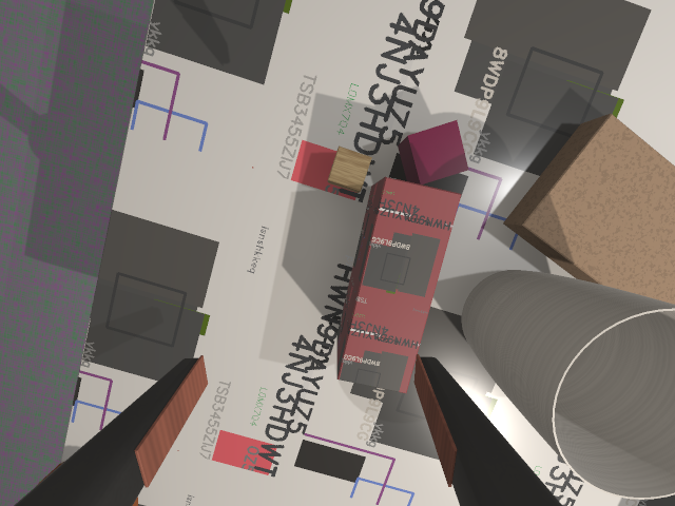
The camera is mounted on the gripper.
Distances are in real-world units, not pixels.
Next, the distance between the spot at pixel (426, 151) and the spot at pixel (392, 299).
about 11 cm

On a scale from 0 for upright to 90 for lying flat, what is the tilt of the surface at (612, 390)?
about 2°

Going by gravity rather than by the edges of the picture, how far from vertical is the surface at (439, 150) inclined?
about 90°

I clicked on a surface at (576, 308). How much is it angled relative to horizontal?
about 90°

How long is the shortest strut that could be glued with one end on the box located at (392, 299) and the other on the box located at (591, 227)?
about 7 cm

